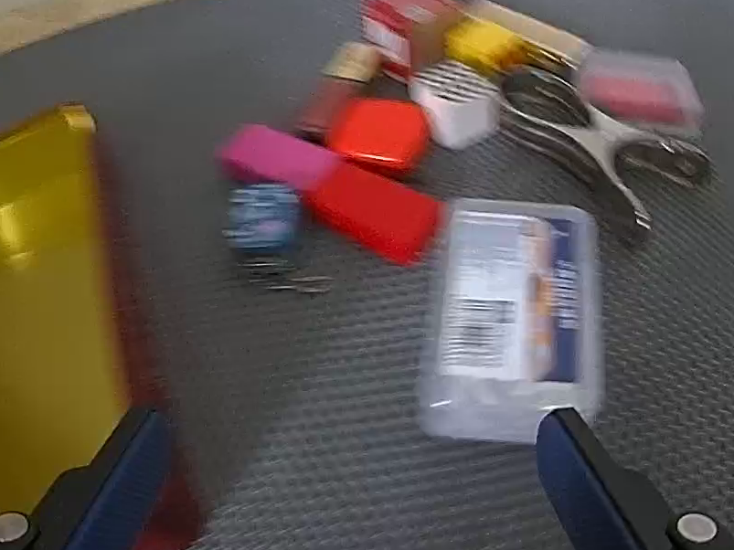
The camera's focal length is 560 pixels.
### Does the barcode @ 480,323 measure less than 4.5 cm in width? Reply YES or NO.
YES.

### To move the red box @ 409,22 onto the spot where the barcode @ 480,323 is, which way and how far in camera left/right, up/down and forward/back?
1.1 cm to the right, 15.4 cm down and 11.4 cm back.

